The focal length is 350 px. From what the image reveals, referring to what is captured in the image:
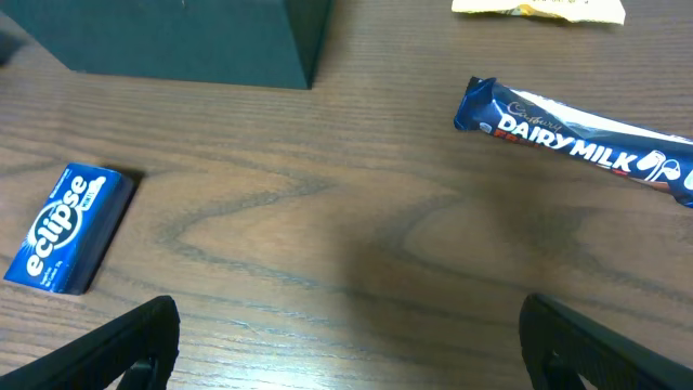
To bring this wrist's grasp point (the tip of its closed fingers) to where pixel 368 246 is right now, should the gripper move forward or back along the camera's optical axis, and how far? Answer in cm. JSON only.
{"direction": "forward", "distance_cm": 11.4}

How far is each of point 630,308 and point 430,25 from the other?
0.225m

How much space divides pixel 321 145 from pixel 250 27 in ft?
0.272

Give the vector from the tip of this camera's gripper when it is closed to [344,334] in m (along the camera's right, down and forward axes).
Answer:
(0.001, 0.042, 0.097)

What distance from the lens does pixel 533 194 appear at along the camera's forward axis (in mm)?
212

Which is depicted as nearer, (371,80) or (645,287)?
(645,287)

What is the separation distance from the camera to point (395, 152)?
0.231 meters

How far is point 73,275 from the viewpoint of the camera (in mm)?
202

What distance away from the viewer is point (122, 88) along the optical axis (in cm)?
27.3

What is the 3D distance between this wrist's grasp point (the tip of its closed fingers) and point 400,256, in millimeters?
115

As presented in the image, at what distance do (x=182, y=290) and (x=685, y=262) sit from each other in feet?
0.930

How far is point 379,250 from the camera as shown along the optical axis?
207 millimetres

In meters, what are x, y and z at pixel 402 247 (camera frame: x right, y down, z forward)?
(0.035, 0.032, 0.207)

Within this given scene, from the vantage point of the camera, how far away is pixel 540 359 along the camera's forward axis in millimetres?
82

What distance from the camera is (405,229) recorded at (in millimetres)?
211

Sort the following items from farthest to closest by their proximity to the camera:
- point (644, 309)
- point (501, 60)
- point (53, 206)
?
1. point (501, 60)
2. point (53, 206)
3. point (644, 309)

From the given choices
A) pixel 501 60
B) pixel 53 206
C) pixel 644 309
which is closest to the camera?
pixel 644 309

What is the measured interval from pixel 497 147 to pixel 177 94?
23.4cm

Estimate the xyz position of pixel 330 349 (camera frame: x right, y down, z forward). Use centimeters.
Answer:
(-0.7, 8.4, 18.9)

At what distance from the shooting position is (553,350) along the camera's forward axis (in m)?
0.077

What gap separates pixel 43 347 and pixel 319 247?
17.1cm

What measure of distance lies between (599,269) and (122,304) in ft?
0.901

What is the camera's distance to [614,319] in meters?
0.182

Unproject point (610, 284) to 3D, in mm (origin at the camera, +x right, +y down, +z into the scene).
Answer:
(145, 49, 188)

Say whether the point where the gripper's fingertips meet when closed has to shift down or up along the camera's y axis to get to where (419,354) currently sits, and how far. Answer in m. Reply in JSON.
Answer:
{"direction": "down", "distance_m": 0.050}
